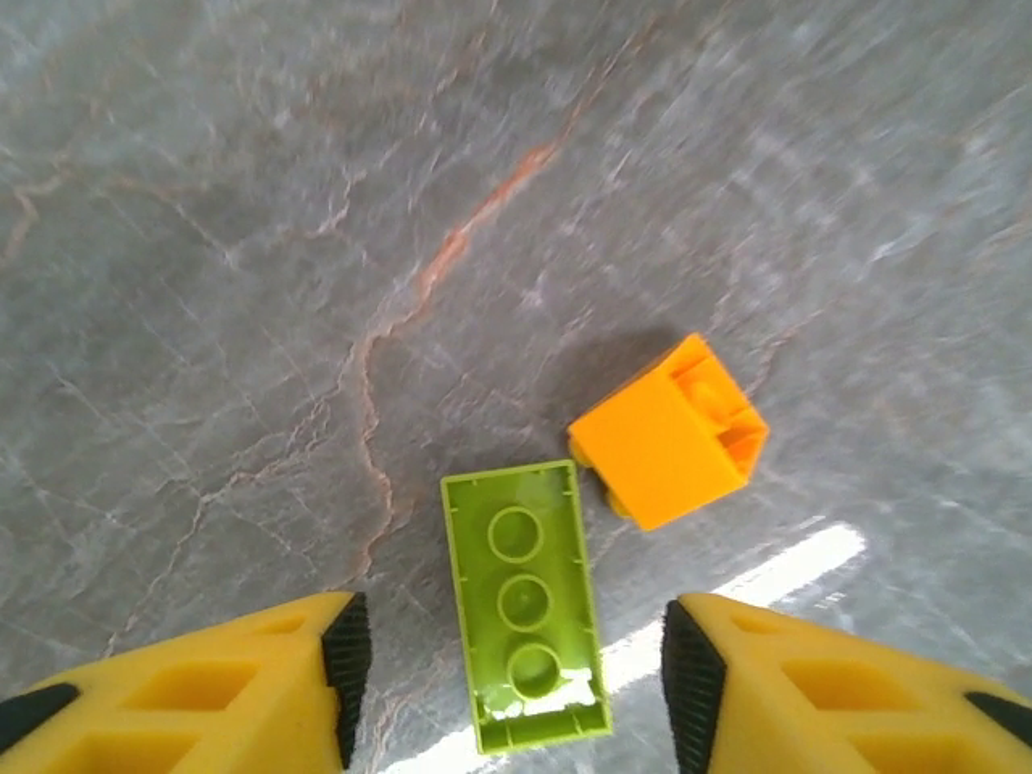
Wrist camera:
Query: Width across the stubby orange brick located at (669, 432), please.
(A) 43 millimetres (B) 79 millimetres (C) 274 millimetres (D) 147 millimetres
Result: (A)
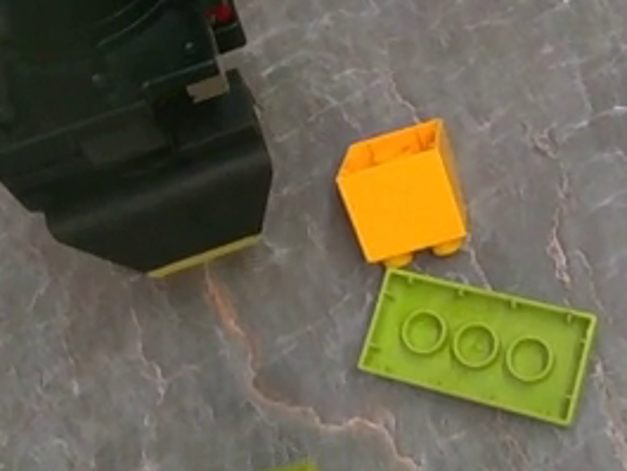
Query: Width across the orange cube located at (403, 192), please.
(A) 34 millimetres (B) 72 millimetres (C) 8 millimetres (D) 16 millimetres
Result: (A)
